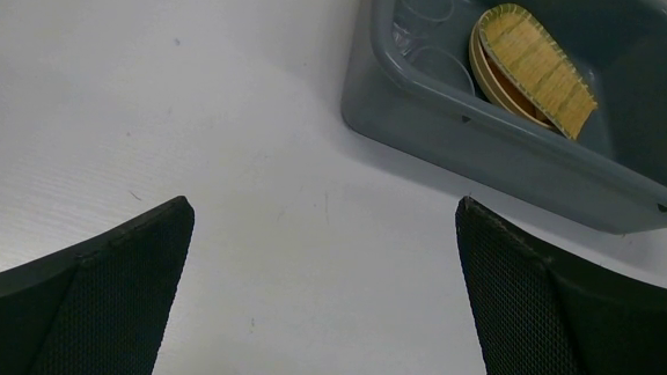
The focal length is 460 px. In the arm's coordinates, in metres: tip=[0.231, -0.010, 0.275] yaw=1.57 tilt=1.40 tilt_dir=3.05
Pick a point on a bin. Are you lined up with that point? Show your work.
Bin: at (455, 126)
Spot straight below the gripper: (185, 315)
Error right in the image ≈ 0.203 m
Error up in the image ≈ 0.171 m
Image right, in the arm's axes = (cos(yaw), sin(yaw)) = (cos(1.57), sin(1.57)) = (0.001, 1.000)
Image up, in the arm's axes = (-sin(yaw), cos(yaw)) = (-1.000, 0.001)
Move = error right * image right + error up * image up = 0.203 * (0.001, 1.000) + 0.171 * (-1.000, 0.001) = (-0.171, 0.203) m
Goal = tip + move = (0.231, -0.010) + (-0.171, 0.203) = (0.060, 0.193) m
Distance to move = sqrt((-0.171)^2 + 0.203^2) = 0.265 m
Lined up (within 0.02 m)? 0.265 >= 0.02, so no
